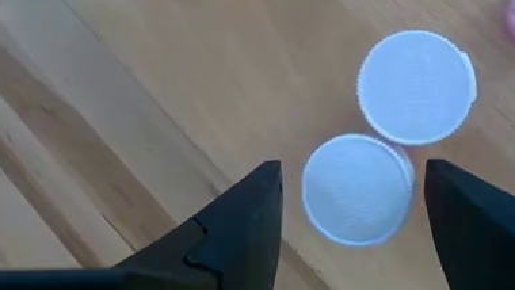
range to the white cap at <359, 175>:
10.0 centimeters
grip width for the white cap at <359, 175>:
2.4 centimeters
